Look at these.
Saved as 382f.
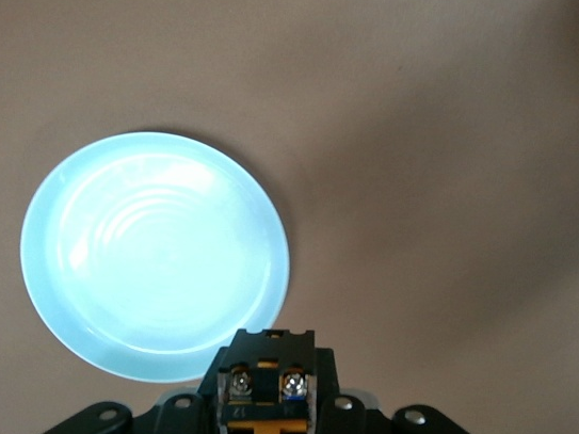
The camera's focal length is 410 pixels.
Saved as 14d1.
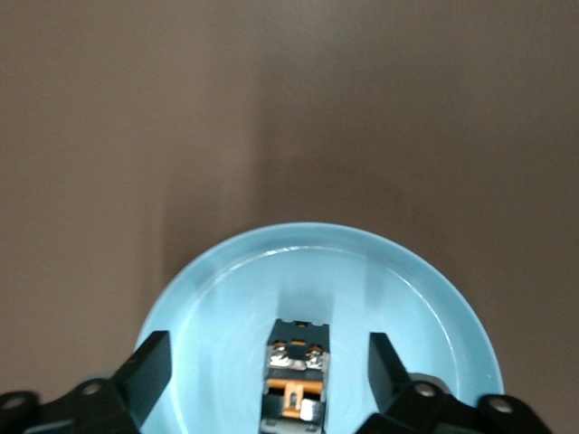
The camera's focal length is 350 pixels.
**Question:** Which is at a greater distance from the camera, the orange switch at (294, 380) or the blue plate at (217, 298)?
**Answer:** the blue plate

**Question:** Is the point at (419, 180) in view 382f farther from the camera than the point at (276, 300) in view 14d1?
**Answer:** yes

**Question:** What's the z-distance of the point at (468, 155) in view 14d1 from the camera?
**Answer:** 18.0 centimetres

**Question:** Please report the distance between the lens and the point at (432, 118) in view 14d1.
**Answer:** 18.1 centimetres

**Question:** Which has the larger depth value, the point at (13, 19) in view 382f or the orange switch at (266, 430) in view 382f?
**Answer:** the point at (13, 19) in view 382f

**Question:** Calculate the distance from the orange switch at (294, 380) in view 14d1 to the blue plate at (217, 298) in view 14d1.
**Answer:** 6.2 centimetres

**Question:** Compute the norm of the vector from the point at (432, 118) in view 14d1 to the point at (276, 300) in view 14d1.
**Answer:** 12.6 centimetres

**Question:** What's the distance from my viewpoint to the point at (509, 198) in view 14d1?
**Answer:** 17.9 centimetres

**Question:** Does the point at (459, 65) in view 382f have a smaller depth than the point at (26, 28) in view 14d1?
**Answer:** no

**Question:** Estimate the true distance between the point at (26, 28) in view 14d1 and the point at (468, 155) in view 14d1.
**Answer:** 25.5 centimetres

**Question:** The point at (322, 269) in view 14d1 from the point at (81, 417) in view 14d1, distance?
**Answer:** 11.9 centimetres

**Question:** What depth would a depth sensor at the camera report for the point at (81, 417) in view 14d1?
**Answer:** 9.1 centimetres

